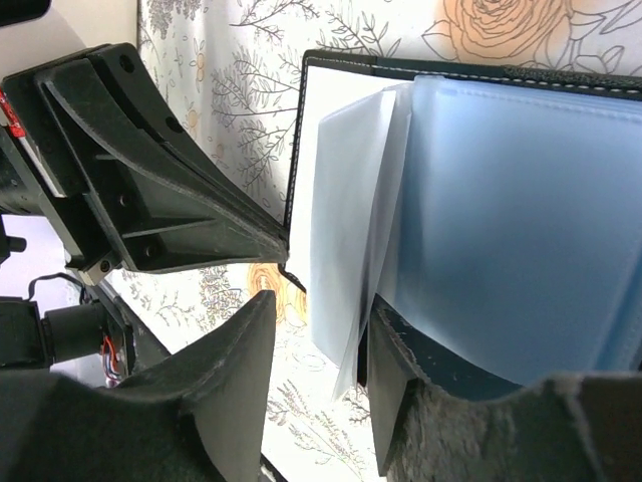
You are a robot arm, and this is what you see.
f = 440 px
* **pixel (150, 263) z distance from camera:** 8.6 inches.
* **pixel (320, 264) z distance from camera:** 5.8 inches.
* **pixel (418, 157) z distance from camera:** 4.9 inches.
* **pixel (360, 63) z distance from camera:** 6.4 inches.
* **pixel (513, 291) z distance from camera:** 4.2 inches.
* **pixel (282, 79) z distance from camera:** 8.0 inches.
